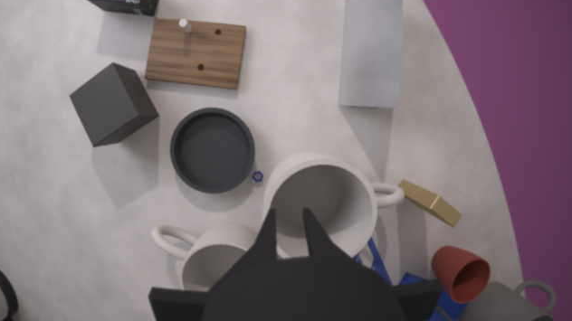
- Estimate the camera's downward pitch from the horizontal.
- 82°
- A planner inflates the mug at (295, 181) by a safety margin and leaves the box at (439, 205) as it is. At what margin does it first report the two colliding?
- 1.7 cm
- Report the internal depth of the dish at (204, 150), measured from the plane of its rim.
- 1.3 cm
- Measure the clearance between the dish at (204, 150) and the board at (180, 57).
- 2.1 cm
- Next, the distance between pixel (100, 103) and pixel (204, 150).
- 10.9 cm
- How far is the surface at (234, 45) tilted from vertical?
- 90°
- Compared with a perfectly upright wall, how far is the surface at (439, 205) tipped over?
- 89°
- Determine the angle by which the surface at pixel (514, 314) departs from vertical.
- 2°
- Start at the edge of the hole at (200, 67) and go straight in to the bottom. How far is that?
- 0.5 cm
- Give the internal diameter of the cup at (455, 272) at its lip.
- 5.0 cm
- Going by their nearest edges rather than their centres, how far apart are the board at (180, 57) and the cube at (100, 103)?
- 0.6 cm
